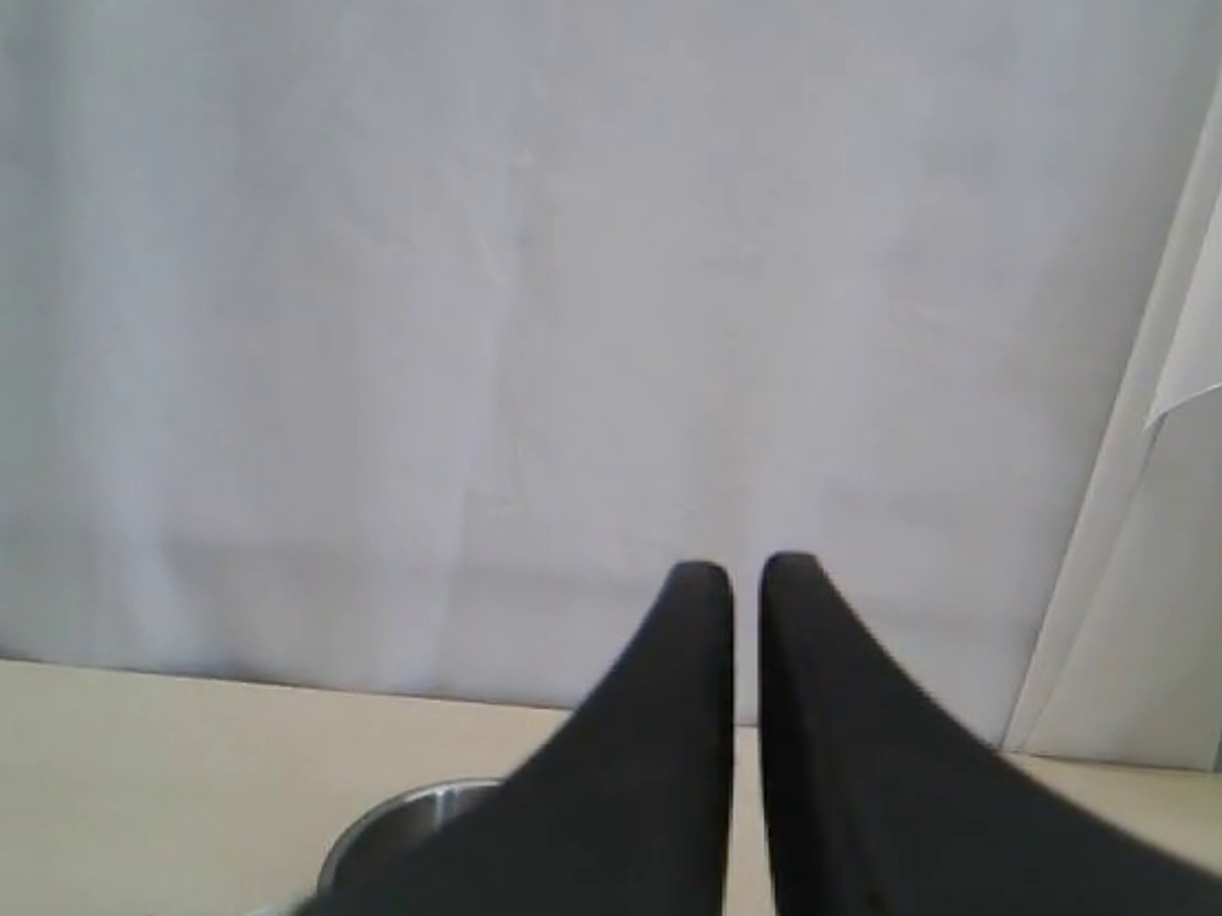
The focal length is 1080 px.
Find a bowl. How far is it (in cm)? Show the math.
Pixel: (408, 818)
Opposite edges: (322, 868), (472, 779)
Span in pixels = √((472 - 322)² + (868 - 779)²) = 174 px
Real span ≈ 11.3 cm
Depth = focal length × real span / span in pixels = 1080 × 11.3 / 174 = 70.1 cm
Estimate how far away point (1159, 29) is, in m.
0.768
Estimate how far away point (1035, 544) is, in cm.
87.8
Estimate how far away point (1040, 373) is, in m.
0.837
